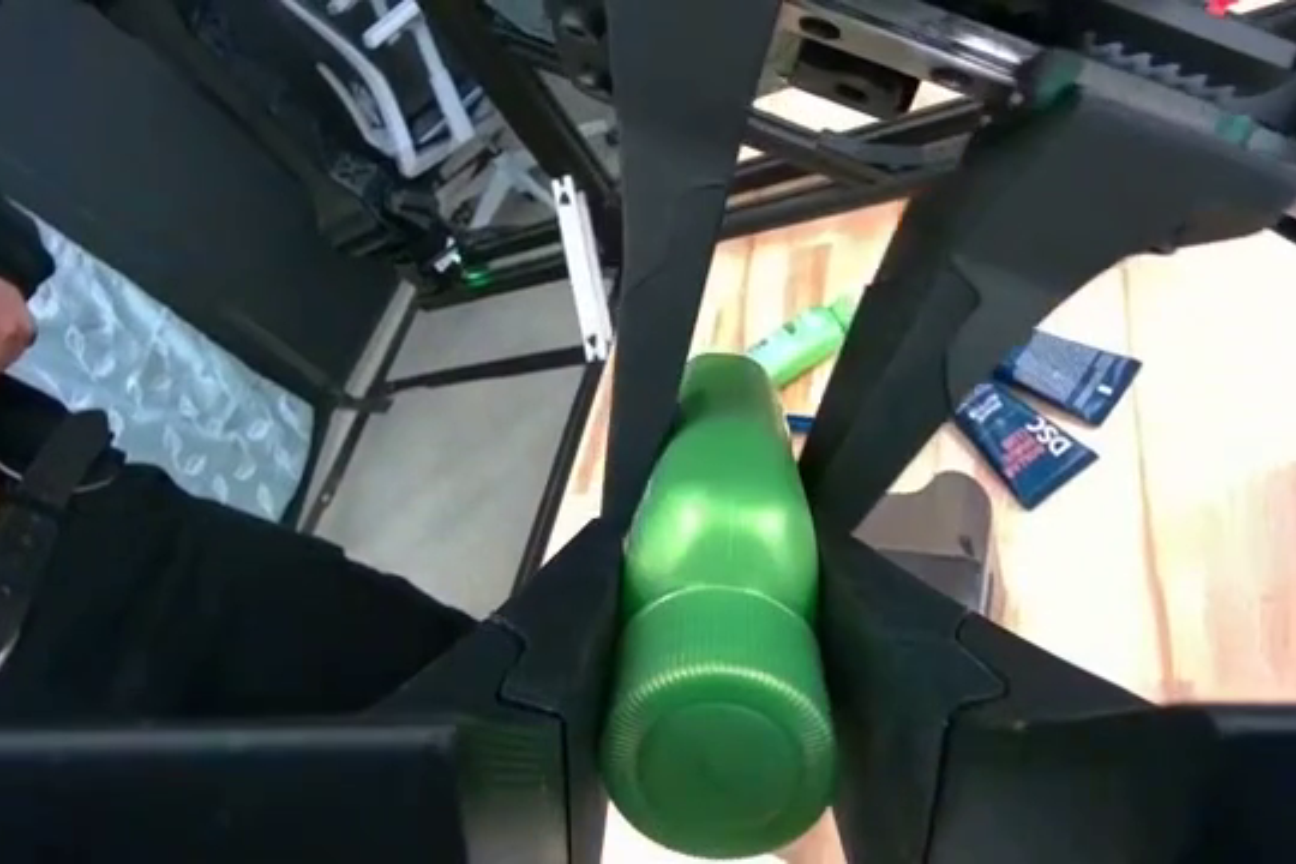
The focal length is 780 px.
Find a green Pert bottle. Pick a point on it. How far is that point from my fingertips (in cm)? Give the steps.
Where the fingertips would meet: pixel (718, 562), depth ≈ 10.9 cm
Green Pert bottle: pixel (721, 733), depth ≈ 6.8 cm
Ahead = object depth − fingertip depth = 6.8 − 10.9 = -4.1 cm
Right of the fingertips ≈ -0.4 cm
Down from the fingertips ≈ 0.8 cm
Straight-line distance = √(ahead² + right² + down²) = √((-4.1)² + (-0.4)² + 0.8²) = 4.2 cm
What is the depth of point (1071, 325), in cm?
45.1
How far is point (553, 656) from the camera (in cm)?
6.7
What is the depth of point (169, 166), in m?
2.082
